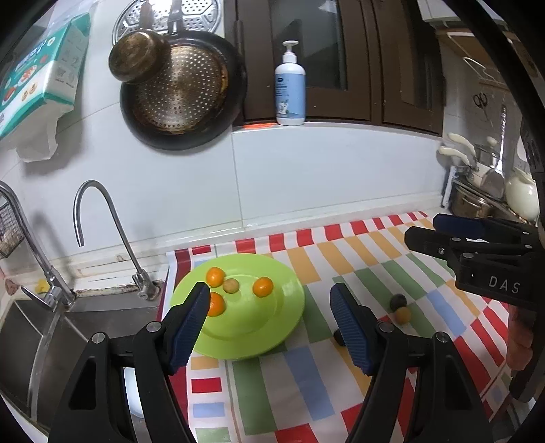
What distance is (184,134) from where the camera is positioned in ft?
0.973

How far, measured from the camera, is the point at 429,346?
5.8 centimetres

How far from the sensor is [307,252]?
436mm

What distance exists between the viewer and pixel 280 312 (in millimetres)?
302

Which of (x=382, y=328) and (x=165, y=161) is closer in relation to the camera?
(x=382, y=328)

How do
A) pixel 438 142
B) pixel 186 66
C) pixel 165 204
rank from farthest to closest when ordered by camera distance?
1. pixel 438 142
2. pixel 165 204
3. pixel 186 66

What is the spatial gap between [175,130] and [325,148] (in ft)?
0.975

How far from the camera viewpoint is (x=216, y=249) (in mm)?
437

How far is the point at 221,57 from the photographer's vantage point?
9.22 inches

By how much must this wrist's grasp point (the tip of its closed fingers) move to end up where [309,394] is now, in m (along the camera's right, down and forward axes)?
(0.048, 0.163, 0.064)

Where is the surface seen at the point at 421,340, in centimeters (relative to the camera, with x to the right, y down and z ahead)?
(6.4, 4.6, 6.2)

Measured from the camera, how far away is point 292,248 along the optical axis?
45.2cm

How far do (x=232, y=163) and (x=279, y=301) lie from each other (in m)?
0.263

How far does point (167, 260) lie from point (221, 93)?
1.168ft

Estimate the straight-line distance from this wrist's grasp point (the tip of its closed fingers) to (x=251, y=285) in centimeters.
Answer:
23.8

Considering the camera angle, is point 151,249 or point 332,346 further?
point 151,249

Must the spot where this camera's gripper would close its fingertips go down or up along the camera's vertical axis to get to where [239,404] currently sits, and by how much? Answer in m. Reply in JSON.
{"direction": "down", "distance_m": 0.174}

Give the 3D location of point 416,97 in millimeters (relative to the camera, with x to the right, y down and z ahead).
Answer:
(469, -427, 441)

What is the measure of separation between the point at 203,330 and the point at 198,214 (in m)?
0.234

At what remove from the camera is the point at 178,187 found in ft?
1.228

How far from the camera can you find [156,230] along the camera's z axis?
40.5cm

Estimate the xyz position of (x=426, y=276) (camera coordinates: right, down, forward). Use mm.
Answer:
(321, 93, 333)

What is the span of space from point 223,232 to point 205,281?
12.6 cm

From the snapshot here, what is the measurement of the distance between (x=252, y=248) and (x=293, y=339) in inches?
8.85

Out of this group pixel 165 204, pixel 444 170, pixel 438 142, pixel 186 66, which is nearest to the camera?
pixel 186 66

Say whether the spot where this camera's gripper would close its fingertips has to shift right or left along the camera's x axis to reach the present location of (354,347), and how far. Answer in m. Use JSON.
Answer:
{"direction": "right", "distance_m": 0.036}

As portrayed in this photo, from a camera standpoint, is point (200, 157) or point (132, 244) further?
point (132, 244)
